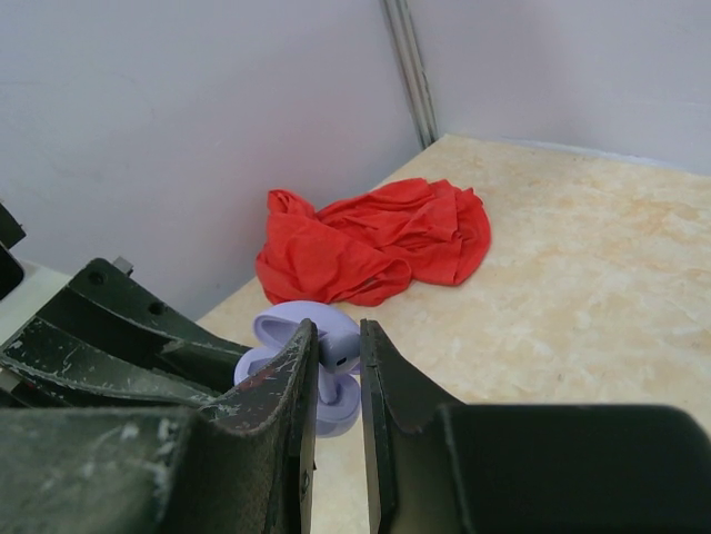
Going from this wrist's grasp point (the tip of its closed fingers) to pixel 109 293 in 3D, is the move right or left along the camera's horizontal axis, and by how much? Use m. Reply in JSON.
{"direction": "left", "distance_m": 0.113}

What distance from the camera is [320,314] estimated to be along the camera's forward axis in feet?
0.533

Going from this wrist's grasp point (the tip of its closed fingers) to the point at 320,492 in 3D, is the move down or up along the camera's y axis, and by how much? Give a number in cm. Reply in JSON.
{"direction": "down", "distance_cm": 19.2}

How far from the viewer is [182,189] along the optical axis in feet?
2.154

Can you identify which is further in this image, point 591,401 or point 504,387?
point 504,387

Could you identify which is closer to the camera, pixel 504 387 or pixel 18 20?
pixel 504 387

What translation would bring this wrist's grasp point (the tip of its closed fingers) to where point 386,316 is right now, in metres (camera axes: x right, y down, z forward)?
(0.043, 0.039, 0.410)

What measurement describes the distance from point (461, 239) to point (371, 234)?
0.132 meters

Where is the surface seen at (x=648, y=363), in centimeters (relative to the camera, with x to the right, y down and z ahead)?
(27.2, 8.6, 39.9)

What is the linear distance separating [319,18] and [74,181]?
444 millimetres

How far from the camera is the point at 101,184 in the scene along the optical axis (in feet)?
1.936

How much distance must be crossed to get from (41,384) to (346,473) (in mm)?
304

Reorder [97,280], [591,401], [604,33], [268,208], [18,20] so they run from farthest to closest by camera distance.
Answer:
[268,208] > [604,33] > [18,20] > [591,401] > [97,280]

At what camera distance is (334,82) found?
2.464 feet

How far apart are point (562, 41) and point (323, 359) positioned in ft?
2.089

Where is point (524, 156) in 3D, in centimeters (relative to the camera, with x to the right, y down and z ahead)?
(28.4, -19.1, 72.5)

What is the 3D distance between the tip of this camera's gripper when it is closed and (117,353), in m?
0.127

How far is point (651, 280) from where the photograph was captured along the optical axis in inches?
18.21

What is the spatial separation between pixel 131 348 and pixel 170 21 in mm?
538

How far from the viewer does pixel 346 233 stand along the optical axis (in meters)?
0.663

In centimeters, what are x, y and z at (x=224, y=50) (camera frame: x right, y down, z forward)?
(-19.0, -32.0, 62.8)

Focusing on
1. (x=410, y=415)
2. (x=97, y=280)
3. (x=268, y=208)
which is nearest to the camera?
(x=410, y=415)

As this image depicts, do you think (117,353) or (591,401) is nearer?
(117,353)

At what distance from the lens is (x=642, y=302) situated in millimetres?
448

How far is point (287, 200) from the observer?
27.46 inches

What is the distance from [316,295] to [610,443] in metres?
0.574

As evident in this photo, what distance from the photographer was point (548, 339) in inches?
17.81
